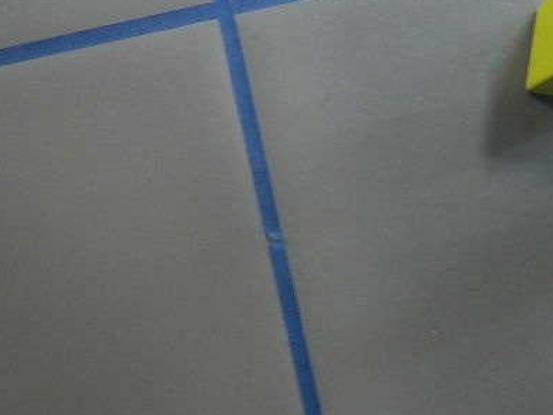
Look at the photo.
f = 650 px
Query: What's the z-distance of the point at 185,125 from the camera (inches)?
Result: approx. 14.6 inches
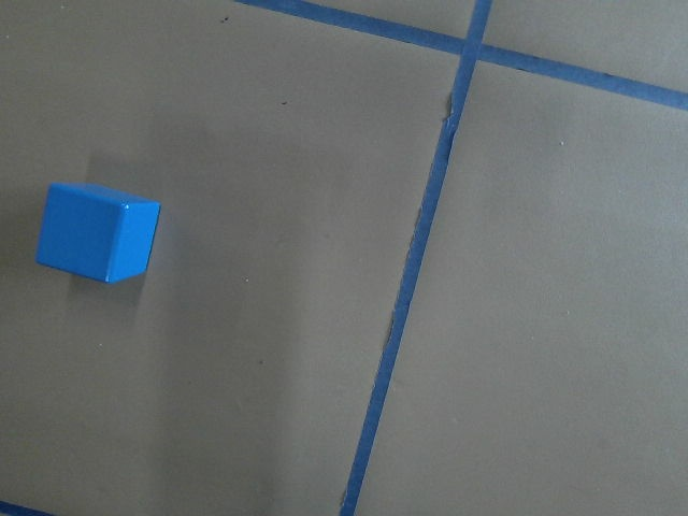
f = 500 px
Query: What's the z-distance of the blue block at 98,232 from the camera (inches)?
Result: approx. 11.6 inches
